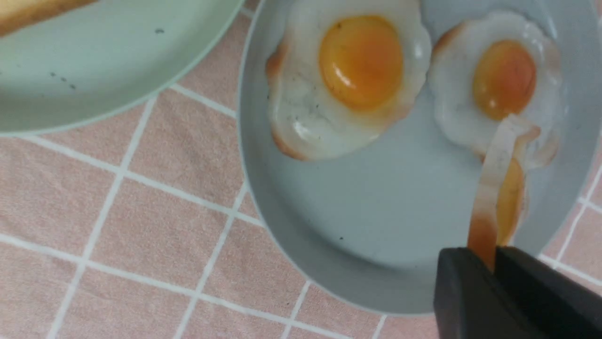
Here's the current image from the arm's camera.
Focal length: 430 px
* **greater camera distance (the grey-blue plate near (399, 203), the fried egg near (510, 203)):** the grey-blue plate
